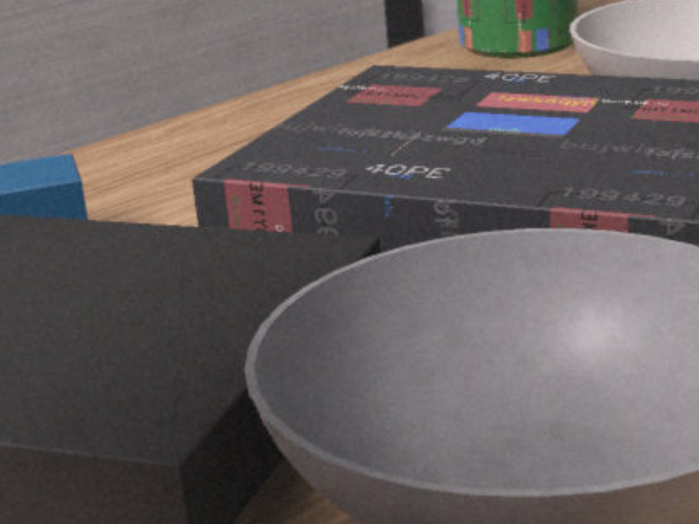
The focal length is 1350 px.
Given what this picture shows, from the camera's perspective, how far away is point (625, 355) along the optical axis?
1.603 feet

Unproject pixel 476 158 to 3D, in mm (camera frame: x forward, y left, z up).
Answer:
(590, -56, 45)

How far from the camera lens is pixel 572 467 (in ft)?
1.477

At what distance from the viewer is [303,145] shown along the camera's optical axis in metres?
0.628

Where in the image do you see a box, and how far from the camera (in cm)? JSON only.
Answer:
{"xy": [587, 170], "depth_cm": 56.4}

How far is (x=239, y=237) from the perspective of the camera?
57.1cm

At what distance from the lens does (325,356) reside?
474mm

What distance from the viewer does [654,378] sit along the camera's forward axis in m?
0.478

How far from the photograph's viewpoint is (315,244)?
1.828ft

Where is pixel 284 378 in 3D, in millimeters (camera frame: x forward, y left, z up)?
(449, 21, -38)

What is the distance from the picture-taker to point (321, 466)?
0.374 m
